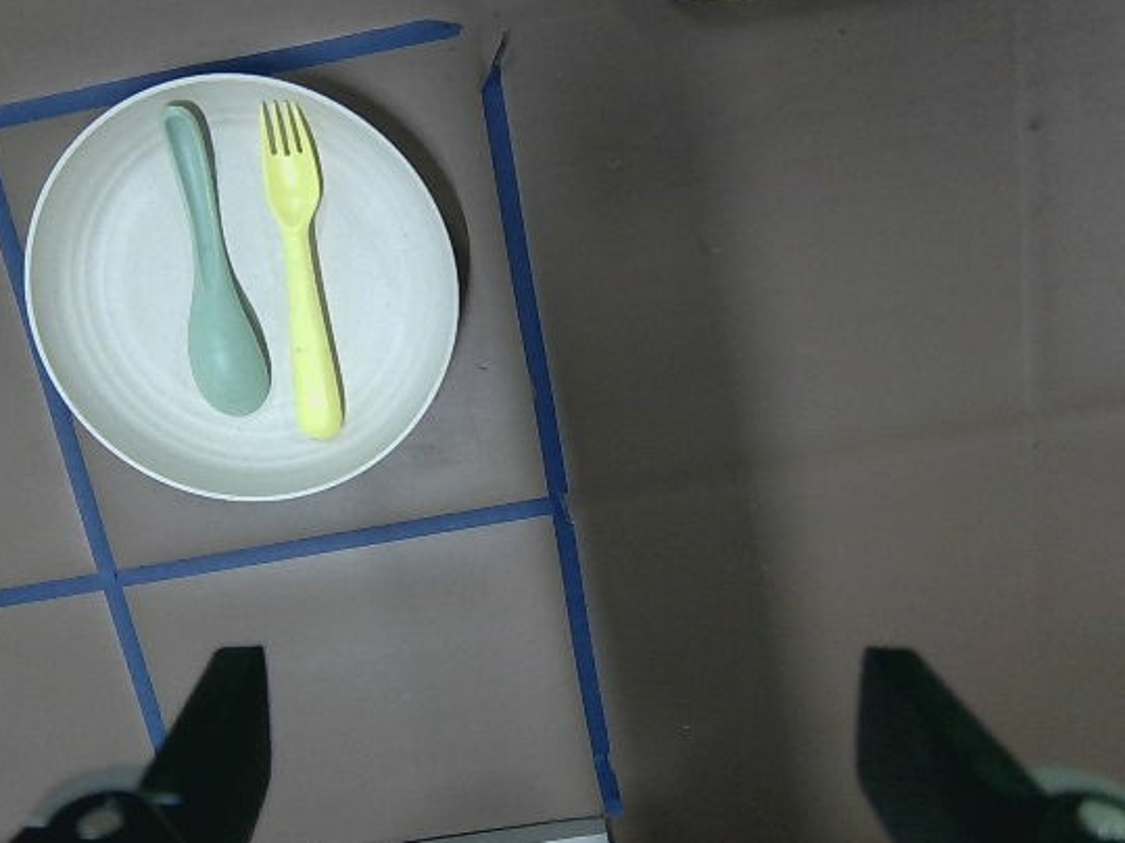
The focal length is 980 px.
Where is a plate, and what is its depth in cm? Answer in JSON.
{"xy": [107, 247], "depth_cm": 47.0}
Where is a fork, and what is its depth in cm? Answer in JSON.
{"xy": [293, 174], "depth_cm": 45.3}
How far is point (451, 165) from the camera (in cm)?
46.3
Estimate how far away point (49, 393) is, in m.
0.50
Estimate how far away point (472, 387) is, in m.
0.49
